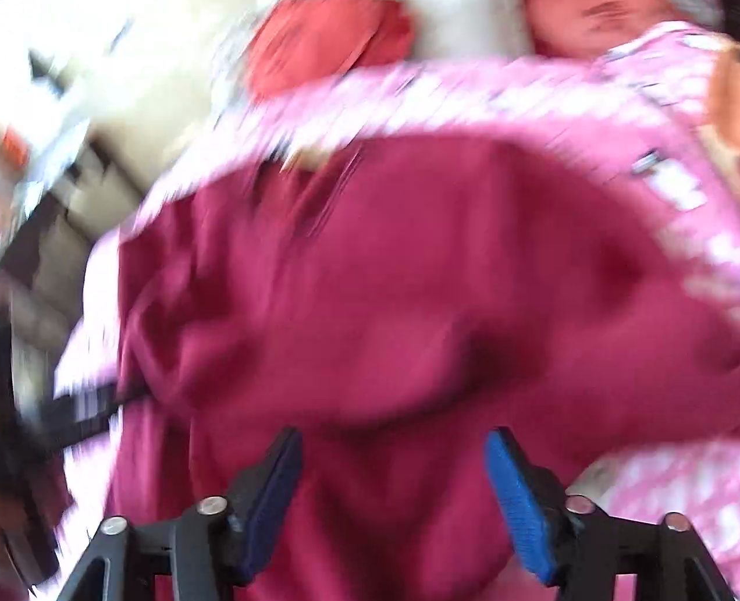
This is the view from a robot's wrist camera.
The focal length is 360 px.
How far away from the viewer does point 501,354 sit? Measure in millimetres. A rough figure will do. around 146mm
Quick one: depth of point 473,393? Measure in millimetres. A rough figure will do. around 145mm
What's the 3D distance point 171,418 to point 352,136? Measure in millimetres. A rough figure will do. around 251mm
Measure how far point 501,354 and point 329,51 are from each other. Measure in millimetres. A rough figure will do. around 623mm
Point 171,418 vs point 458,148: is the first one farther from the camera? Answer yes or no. yes
